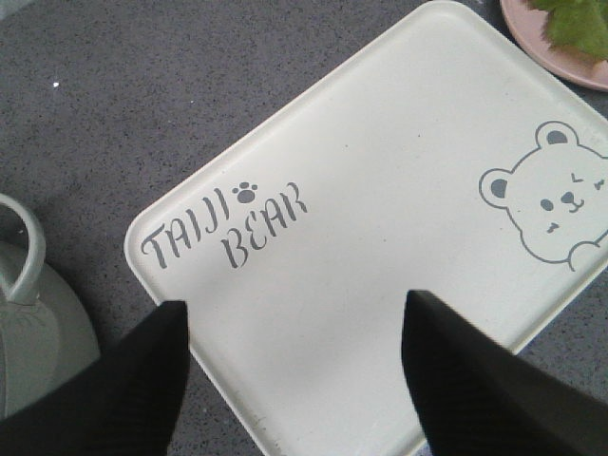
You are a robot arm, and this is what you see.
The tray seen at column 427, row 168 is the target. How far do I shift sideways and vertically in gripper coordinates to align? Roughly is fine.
Move 12 cm right and 4 cm down.
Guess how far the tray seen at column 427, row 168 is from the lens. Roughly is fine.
It's 40 cm away.
